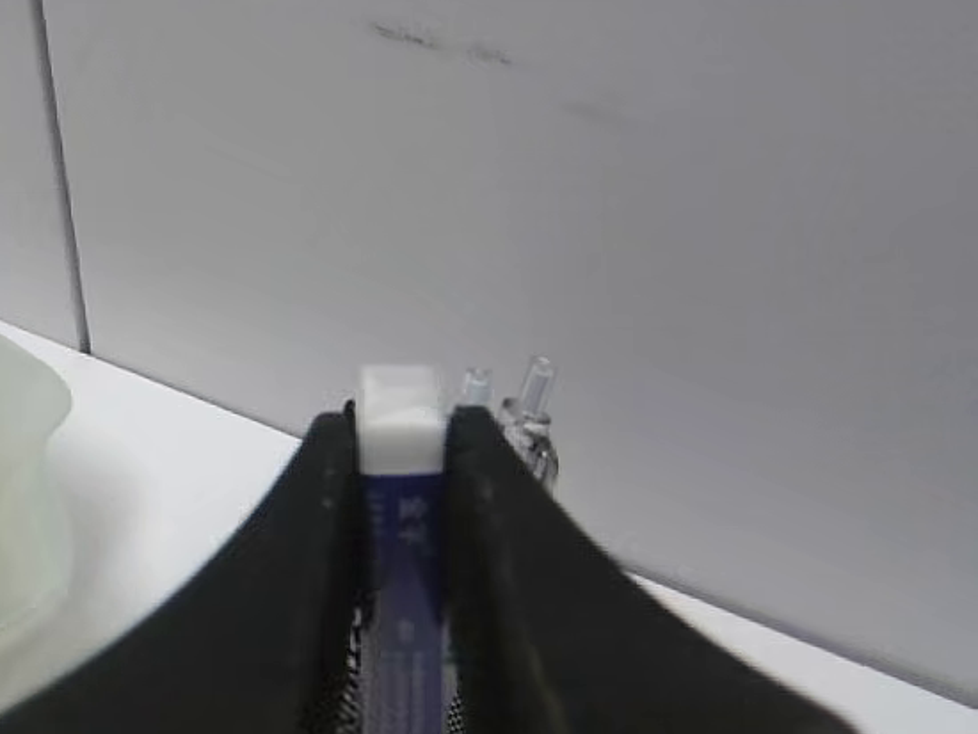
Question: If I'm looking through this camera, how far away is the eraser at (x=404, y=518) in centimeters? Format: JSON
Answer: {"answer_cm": 11.2}

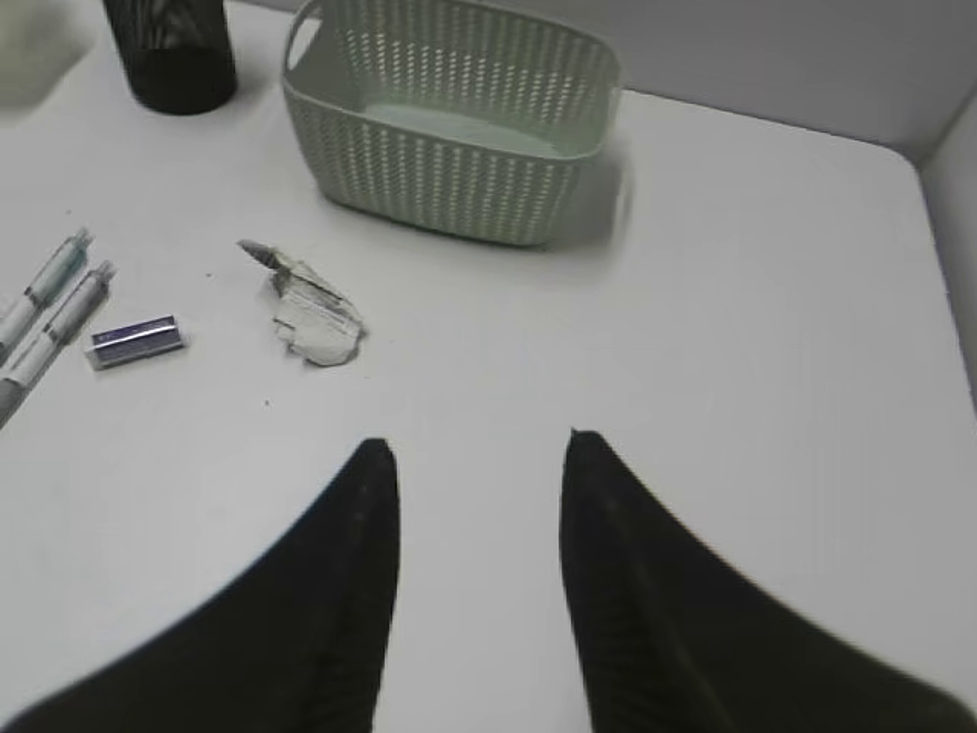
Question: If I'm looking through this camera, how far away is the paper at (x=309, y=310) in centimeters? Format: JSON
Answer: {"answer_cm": 43.2}

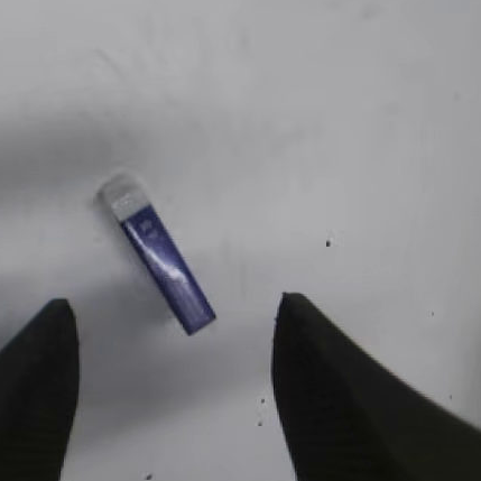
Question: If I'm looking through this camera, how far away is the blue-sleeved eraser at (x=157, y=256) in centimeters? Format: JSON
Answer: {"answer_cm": 16.2}

